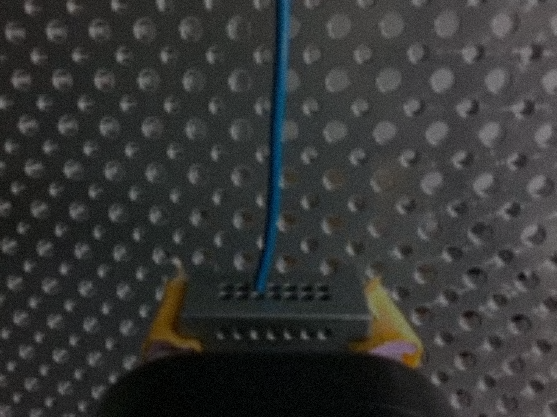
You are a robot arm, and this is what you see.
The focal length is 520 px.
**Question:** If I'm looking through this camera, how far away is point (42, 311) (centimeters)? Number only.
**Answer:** 26.7

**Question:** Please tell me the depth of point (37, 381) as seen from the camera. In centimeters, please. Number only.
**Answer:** 28.1

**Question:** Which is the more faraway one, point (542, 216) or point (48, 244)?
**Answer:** point (48, 244)

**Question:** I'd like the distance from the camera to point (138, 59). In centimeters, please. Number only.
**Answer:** 22.3

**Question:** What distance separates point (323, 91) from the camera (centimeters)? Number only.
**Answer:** 21.3

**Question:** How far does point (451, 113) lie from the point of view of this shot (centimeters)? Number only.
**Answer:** 20.8

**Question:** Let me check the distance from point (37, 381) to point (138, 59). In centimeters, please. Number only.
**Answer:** 18.2

